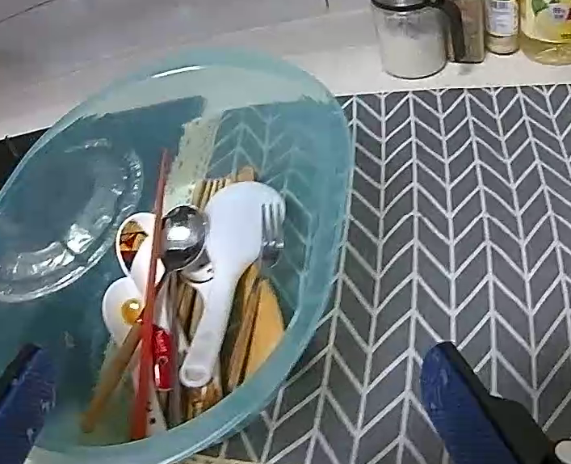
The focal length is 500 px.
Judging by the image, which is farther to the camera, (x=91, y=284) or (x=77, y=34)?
(x=77, y=34)

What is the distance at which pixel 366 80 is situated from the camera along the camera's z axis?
0.514 meters

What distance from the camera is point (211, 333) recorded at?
1.029 ft

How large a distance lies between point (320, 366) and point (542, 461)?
0.255 m

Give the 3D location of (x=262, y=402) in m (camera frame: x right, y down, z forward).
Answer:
(-0.009, 0.071, 0.198)

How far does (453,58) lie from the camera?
50.0 cm

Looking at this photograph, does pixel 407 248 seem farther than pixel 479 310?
Yes

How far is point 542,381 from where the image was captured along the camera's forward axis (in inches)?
10.81

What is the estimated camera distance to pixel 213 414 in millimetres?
200

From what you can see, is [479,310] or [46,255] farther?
[46,255]

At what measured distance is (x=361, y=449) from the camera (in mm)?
278

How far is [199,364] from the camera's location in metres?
0.296

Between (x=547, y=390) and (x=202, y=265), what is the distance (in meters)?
0.253

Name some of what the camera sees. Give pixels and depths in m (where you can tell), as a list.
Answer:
- clear blue plastic tub (307, 117)
- white rice paddle (226, 263): 0.349 m
- metal spoon (183, 234): 0.357 m

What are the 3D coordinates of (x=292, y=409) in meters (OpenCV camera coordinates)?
(0.006, 0.114, 0.306)

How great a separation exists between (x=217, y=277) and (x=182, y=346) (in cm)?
5.4

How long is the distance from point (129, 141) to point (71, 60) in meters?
0.270

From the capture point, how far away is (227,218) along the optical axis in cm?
36.8
